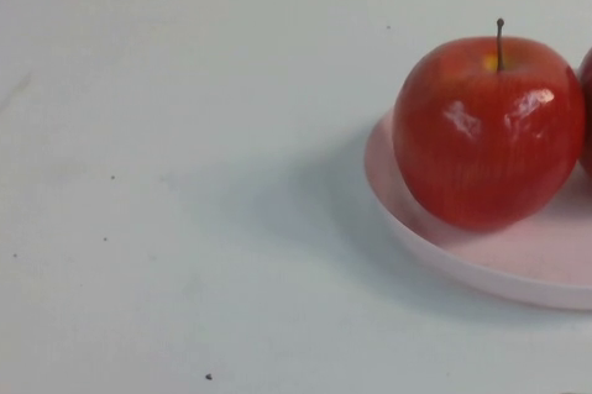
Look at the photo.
For the shortest reach from an image edge to the apple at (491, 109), should the arm enter from the left or right edge? Right
Suppose a robot must pull the apple, not push it, so it lines up with the image centre. Which side of the apple should the gripper hold, left or right? Left
